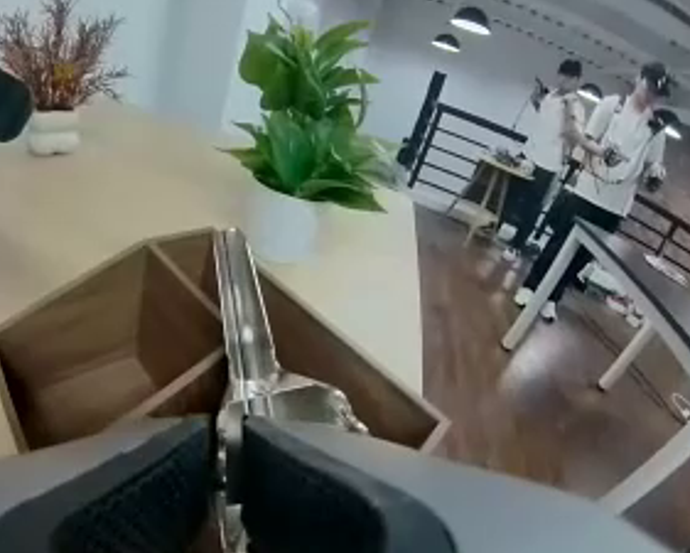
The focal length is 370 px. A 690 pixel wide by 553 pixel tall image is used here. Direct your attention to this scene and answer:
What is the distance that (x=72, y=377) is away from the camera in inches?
8.33

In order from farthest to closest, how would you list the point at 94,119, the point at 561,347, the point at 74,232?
the point at 561,347 > the point at 94,119 > the point at 74,232

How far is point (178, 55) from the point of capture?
1187 millimetres

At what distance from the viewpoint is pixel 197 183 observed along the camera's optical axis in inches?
22.43

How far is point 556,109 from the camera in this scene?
2694 mm

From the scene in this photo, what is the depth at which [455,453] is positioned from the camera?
1.296 metres

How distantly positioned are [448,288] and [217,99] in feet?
5.606

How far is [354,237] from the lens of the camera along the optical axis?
0.616 m

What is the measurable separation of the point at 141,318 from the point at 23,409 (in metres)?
0.103

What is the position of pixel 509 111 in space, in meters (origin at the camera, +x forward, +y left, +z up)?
(4.670, -2.248, 2.059)

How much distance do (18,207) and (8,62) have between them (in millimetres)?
266

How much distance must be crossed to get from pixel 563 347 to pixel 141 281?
259.5cm

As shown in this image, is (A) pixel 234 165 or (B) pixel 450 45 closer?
(A) pixel 234 165

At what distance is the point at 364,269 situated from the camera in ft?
1.758

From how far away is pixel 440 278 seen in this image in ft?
7.928

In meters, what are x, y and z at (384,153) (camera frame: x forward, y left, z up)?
(0.422, -0.049, 0.139)

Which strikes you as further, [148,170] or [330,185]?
[148,170]
